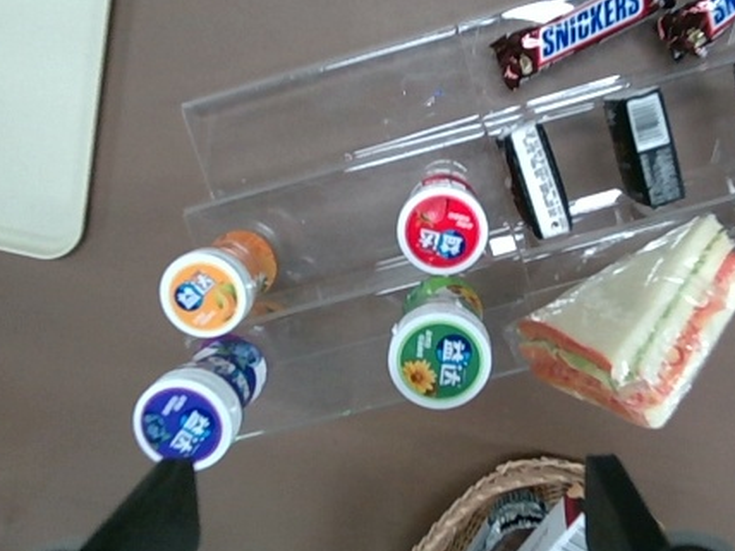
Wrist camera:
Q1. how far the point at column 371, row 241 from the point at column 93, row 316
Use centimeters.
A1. 26.1 cm.

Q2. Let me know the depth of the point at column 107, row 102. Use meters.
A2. 0.577 m.

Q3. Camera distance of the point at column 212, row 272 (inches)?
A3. 16.5 in.

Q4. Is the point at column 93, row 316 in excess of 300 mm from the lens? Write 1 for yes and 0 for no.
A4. 1

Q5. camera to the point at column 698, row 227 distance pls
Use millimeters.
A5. 382 mm.

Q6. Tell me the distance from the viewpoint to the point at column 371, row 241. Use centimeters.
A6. 57.2 cm.

